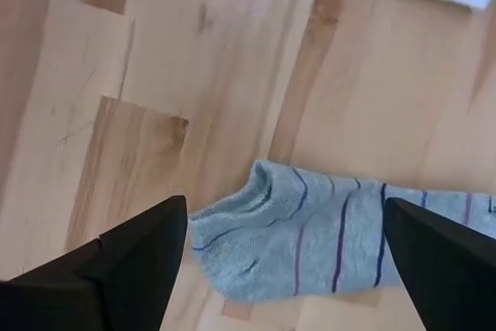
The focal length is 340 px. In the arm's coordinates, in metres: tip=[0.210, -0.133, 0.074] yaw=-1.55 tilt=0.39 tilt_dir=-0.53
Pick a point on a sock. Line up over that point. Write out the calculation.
Sock: pixel (288, 237)
Going straight down, the gripper lands at: (242, 190)
Gap right in the image ≈ 0.026 m
Gap up in the image ≈ -0.028 m
Image right, in the arm's axes = (cos(yaw), sin(yaw)) = (cos(-1.55), sin(-1.55)) = (0.021, -1.000)
Image up, in the arm's axes = (-sin(yaw), cos(yaw)) = (1.000, 0.021)
Move = gap right × image right + gap up × image up = 0.026 × (0.021, -1.000) + (-0.028) × (1.000, 0.021) = (-0.027, -0.027) m
Goal = tip + move = (0.210, -0.133) + (-0.027, -0.027) = (0.183, -0.160) m
Distance to move = √((-0.027)² + (-0.027)²) = 0.038 m
Lined up to begin with (within 0.02 m)? 0.038 ≥ 0.02, so no
